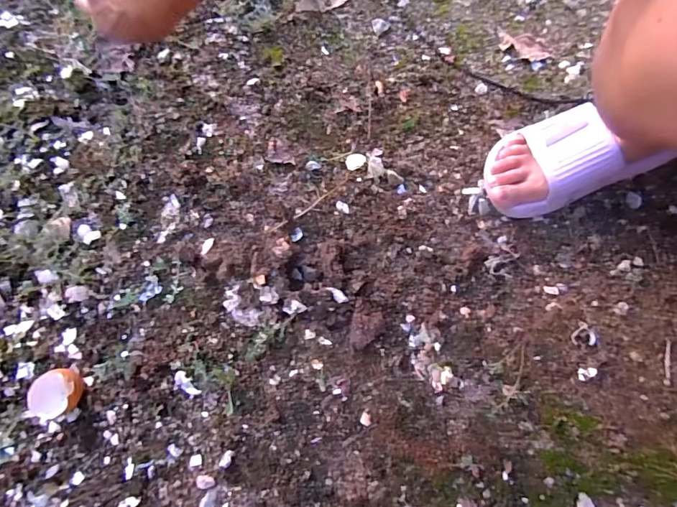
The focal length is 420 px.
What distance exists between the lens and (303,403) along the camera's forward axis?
458 mm

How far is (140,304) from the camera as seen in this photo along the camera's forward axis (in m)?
0.493

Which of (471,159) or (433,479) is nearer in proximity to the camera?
(433,479)

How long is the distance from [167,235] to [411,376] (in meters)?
0.334

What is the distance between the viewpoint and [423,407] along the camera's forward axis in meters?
0.461

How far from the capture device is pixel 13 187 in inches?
21.00

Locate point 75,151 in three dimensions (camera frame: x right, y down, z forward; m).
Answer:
(-0.350, -0.135, 0.562)

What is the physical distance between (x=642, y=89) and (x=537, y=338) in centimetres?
35.1

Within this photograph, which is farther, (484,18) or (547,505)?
(484,18)

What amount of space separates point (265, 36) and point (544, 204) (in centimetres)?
46.2

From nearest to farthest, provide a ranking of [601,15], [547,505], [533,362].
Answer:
[547,505]
[533,362]
[601,15]

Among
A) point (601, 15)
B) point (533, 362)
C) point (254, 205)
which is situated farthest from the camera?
point (601, 15)

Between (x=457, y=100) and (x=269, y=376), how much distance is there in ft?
1.446

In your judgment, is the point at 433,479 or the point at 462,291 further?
the point at 462,291

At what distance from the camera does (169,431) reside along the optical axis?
449 millimetres

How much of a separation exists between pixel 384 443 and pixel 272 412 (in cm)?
12.4

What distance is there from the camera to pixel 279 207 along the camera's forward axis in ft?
1.727

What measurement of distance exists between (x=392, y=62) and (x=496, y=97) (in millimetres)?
155

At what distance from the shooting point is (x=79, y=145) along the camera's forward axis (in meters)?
0.565

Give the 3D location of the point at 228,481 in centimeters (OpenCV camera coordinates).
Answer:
(-11.3, 23.5, 43.5)

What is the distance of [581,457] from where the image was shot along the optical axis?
1.444ft

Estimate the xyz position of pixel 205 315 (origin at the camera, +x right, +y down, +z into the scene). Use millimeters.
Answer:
(-154, 72, 491)

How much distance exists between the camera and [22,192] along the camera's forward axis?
1.741ft
